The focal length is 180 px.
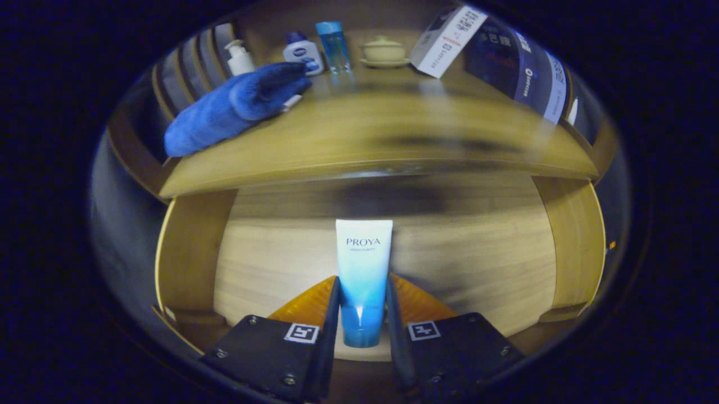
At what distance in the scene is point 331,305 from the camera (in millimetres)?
94

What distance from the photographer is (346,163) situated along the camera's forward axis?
0.101m

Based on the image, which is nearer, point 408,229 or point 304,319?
point 304,319

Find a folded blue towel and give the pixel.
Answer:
(236,106)

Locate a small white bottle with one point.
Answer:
(303, 53)

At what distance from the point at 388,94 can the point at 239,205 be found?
0.275 m

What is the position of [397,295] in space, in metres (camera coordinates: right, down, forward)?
(0.022, 0.064, 0.105)

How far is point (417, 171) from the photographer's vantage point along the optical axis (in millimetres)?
103

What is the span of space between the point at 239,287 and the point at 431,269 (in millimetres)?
249

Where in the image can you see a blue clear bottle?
(335, 45)

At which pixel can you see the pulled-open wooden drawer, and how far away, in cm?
(269,264), 20.2 cm

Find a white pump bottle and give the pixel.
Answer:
(239,56)

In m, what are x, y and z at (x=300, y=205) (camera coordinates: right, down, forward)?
(-0.084, -0.007, 0.239)

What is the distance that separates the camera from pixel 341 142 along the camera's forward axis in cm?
11.1

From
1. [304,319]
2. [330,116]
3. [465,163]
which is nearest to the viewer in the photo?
[304,319]

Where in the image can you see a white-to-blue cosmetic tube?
[362,269]

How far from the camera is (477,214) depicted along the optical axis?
207 mm

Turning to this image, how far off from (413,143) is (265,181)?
0.324ft

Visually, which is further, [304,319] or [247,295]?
[247,295]

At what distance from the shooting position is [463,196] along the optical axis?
222 millimetres

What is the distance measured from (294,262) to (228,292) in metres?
0.128

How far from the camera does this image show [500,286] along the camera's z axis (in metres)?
0.157

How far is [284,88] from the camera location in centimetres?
13.8
